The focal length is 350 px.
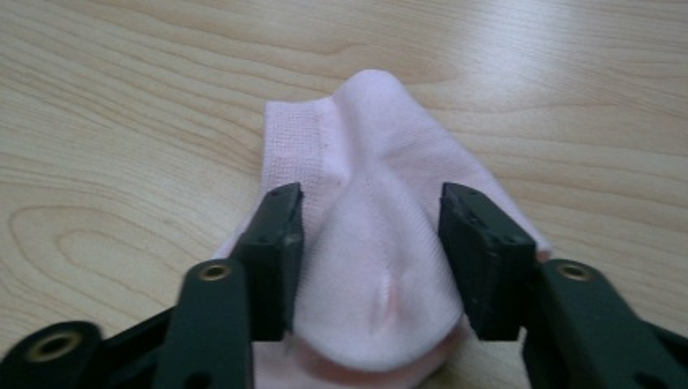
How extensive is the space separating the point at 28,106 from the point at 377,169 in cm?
15.2

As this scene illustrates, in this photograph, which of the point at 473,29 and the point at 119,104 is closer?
the point at 119,104

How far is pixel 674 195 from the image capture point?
0.121 m

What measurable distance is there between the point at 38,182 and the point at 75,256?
0.126ft

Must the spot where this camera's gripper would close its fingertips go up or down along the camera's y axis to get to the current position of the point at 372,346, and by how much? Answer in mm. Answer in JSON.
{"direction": "down", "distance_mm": 27}

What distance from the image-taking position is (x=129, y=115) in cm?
14.4

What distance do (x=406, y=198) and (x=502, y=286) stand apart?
0.036 metres

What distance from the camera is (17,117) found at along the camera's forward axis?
14.5 centimetres

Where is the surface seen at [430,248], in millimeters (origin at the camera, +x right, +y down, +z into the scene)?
(22, 14, 90)

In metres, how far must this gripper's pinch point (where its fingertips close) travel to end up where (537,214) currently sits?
0.057

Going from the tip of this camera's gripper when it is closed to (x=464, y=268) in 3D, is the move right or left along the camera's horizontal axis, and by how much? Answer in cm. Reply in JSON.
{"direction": "right", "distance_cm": 1.9}

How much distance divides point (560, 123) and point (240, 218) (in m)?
0.127

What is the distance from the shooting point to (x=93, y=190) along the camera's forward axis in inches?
4.93

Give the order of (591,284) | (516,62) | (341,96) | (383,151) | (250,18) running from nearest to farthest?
(591,284)
(383,151)
(341,96)
(516,62)
(250,18)

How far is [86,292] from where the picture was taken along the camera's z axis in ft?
0.349

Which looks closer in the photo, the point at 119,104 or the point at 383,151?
the point at 383,151

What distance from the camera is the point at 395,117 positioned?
0.116m

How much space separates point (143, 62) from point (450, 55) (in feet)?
0.462

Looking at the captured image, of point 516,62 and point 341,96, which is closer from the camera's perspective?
point 341,96

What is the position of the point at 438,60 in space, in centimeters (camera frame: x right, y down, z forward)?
(4.3, -6.1, 15.8)

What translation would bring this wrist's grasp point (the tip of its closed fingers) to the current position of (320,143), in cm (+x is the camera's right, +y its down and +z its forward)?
(-1.6, -2.5, 0.4)

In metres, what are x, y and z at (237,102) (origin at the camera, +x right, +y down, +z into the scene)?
(-0.044, -0.039, 0.146)

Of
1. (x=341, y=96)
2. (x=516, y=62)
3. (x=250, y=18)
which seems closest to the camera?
(x=341, y=96)

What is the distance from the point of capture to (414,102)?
0.125m

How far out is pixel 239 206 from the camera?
0.121 meters

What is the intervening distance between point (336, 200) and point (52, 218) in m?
0.099

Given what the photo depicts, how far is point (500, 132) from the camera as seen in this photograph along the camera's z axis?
136mm
